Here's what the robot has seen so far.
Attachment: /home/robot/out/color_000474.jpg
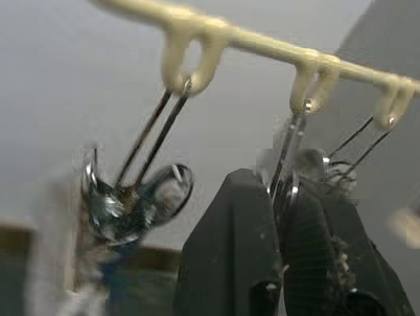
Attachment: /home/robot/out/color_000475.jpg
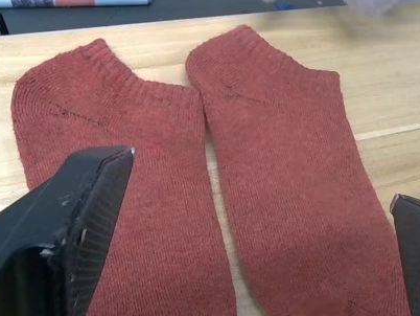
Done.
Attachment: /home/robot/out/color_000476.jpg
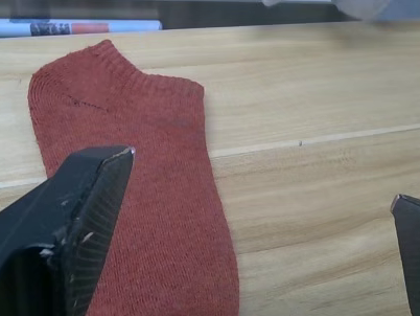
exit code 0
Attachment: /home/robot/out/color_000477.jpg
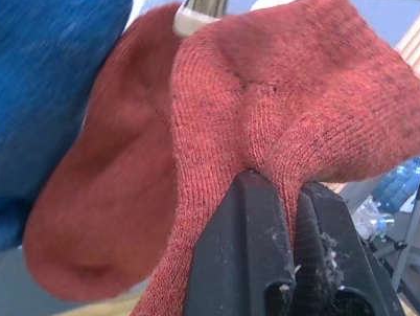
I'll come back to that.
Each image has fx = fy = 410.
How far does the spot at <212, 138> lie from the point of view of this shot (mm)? 101
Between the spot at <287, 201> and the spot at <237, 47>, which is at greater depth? spot at <237, 47>
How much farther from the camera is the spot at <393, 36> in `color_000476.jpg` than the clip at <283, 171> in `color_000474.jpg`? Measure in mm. 222
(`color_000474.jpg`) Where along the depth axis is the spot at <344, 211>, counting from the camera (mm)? 78
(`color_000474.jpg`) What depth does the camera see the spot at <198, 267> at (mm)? 69
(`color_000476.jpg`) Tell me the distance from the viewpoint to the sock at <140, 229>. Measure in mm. 204
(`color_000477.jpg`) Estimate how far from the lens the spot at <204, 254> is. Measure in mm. 68
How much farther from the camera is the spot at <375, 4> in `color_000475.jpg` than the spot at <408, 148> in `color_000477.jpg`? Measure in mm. 133
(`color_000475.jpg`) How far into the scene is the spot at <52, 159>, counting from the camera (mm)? 199
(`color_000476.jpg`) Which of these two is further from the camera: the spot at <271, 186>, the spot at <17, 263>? spot at <271, 186>
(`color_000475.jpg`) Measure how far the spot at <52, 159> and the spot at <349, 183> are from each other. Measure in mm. 151
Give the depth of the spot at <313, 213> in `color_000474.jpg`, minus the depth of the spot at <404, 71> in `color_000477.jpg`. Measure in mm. -24
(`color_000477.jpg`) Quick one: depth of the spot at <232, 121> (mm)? 103
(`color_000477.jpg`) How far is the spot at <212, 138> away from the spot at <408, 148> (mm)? 54
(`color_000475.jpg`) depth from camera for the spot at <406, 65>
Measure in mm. 280
